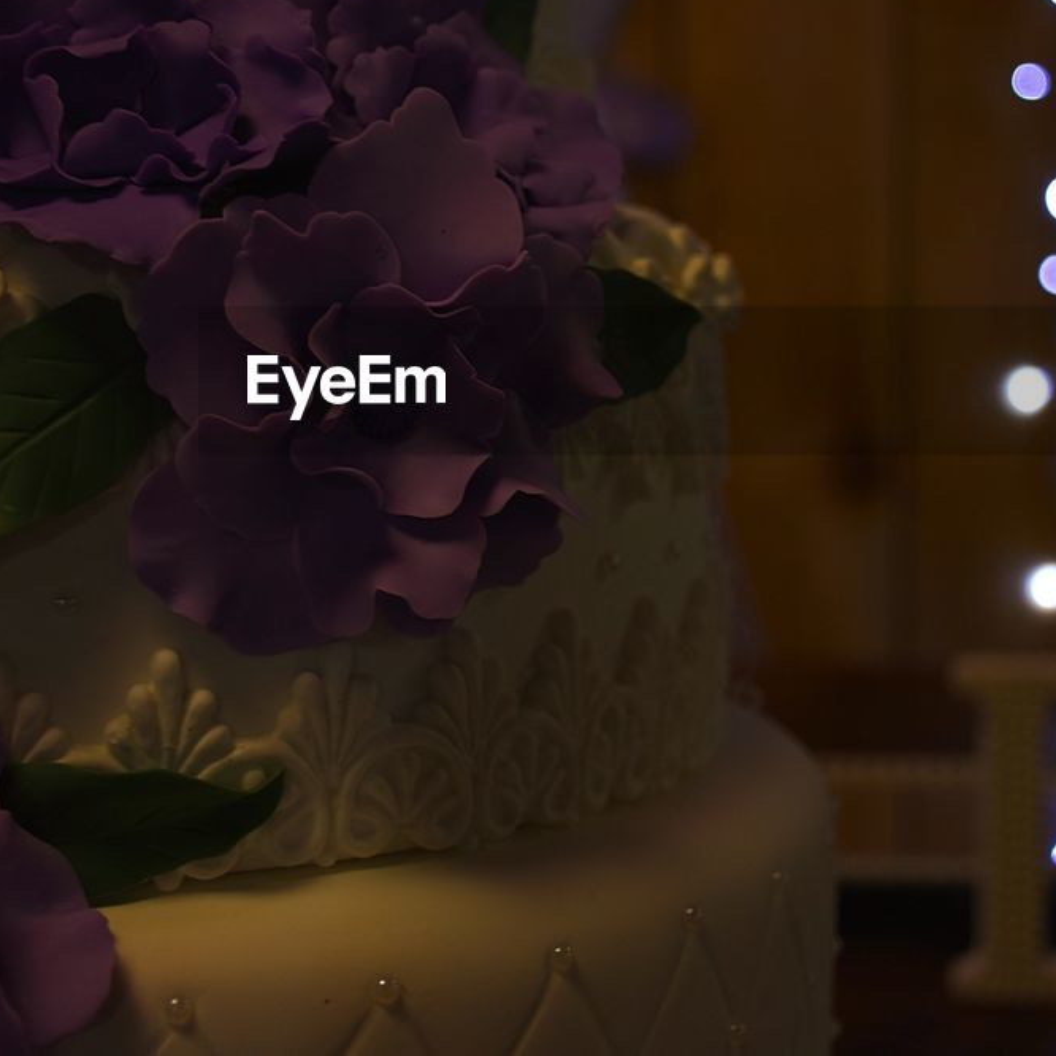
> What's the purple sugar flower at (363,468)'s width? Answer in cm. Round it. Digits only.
9
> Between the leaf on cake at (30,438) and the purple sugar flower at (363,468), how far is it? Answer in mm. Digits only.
64
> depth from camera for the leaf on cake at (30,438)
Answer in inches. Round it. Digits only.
18
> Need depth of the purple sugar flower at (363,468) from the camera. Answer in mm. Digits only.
448
